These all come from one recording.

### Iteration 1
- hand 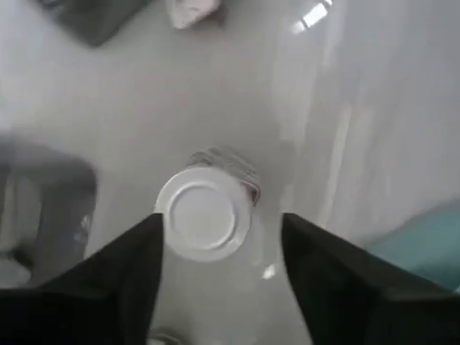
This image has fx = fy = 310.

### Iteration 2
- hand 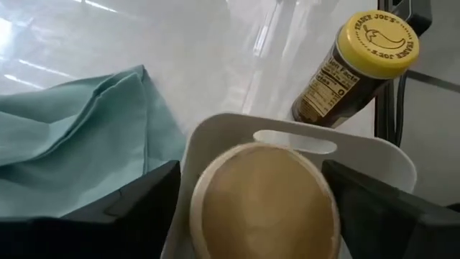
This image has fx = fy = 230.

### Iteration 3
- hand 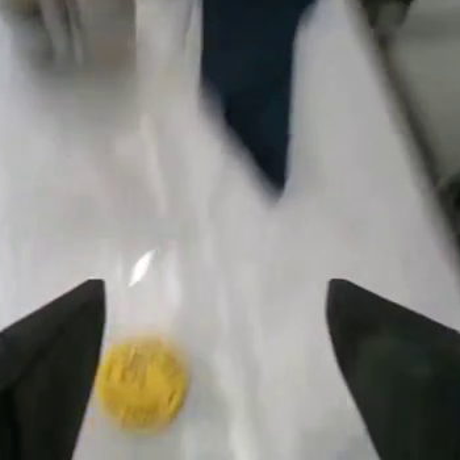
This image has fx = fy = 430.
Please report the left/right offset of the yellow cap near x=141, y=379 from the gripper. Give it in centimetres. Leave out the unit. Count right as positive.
-3
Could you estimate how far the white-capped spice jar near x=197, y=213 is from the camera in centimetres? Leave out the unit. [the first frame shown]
14
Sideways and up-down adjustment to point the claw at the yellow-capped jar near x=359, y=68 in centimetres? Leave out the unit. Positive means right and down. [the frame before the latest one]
[+7, -4]
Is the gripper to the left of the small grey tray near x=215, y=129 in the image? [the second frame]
No
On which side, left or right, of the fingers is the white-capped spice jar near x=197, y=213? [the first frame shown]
left
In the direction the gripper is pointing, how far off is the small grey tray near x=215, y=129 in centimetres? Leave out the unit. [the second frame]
4
